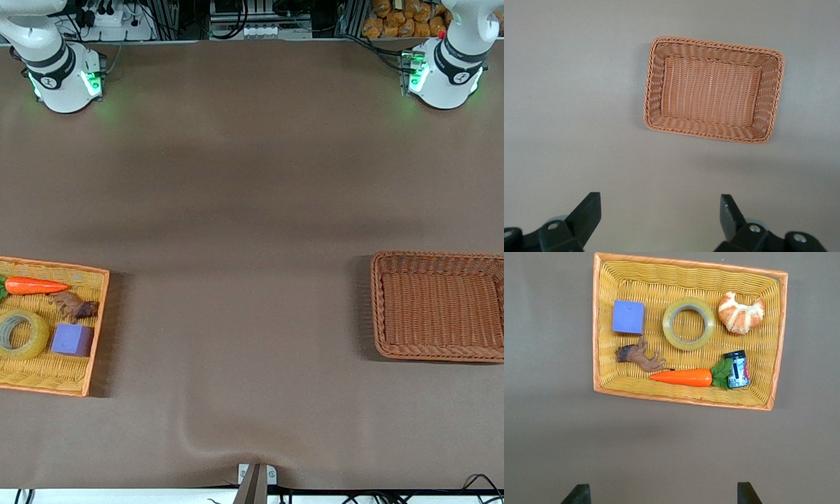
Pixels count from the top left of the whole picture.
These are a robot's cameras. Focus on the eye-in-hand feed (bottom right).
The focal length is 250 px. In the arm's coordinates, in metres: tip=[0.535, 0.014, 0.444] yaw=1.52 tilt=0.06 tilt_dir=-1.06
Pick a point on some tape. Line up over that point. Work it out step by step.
Tape: pixel (689, 342)
Going straight down, the gripper lands at: (683, 396)
Error right in the image: about 0.014 m
Error up in the image: about 0.118 m
Image right, in the arm's axes = (cos(yaw), sin(yaw)) = (cos(1.52), sin(1.52)) = (0.051, 0.999)
Image up, in the arm's axes = (-sin(yaw), cos(yaw)) = (-0.999, 0.051)
Move = error right * image right + error up * image up = 0.014 * (0.051, 0.999) + 0.118 * (-0.999, 0.051) = (-0.117, 0.020) m
New position = tip + move = (0.535, 0.014) + (-0.117, 0.020) = (0.418, 0.034) m
Distance to move = sqrt((-0.117)^2 + 0.020^2) = 0.119 m
Lined up before the move (within 0.02 m)? 0.119 >= 0.02, so no
